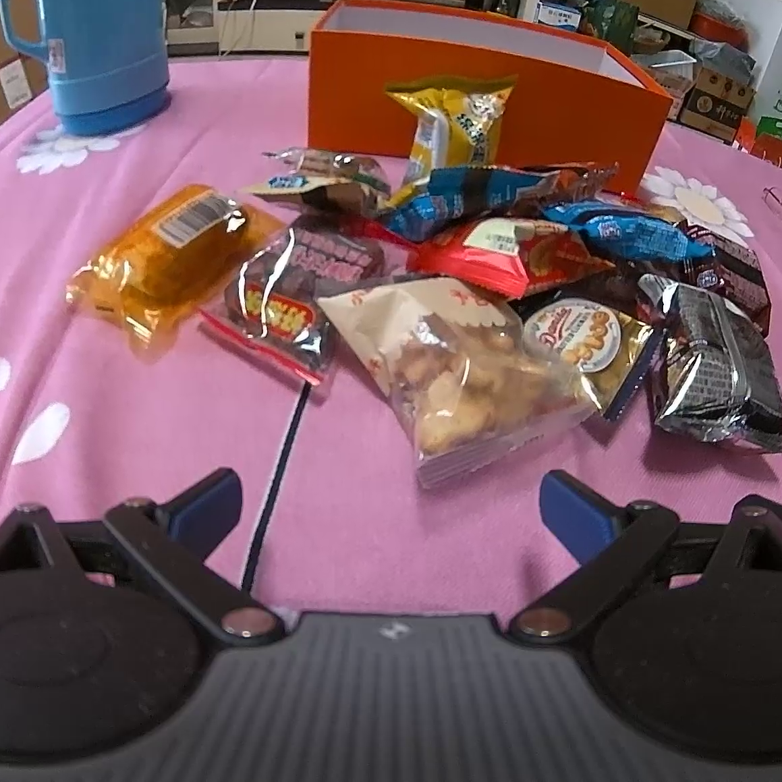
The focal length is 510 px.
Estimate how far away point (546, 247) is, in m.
0.26
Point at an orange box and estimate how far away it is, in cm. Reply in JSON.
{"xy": [579, 101], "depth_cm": 33.9}
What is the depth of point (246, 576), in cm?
17.4
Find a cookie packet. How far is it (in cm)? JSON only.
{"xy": [441, 347], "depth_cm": 20.5}
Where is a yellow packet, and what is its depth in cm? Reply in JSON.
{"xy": [175, 259], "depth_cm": 24.5}
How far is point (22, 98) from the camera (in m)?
0.97
